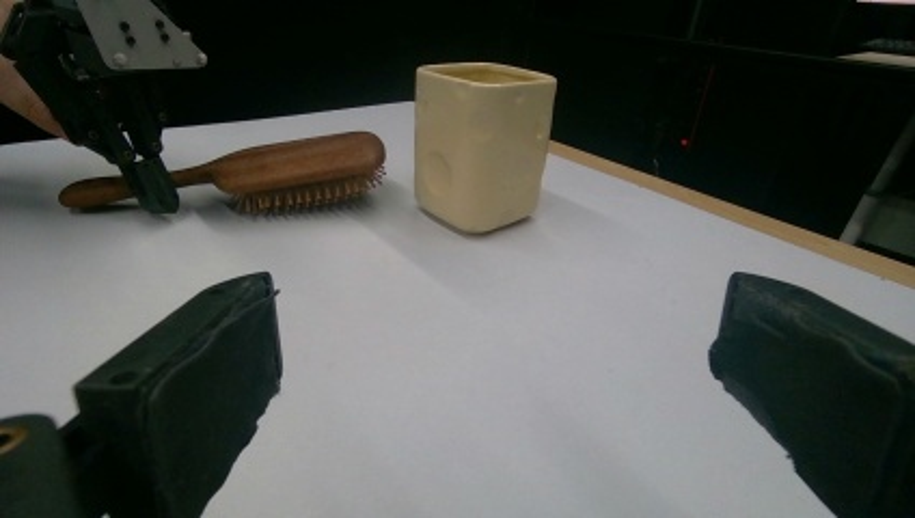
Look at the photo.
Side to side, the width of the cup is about 10 centimeters.
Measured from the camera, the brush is 35 centimeters away.
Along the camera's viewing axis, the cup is 31 centimeters out.
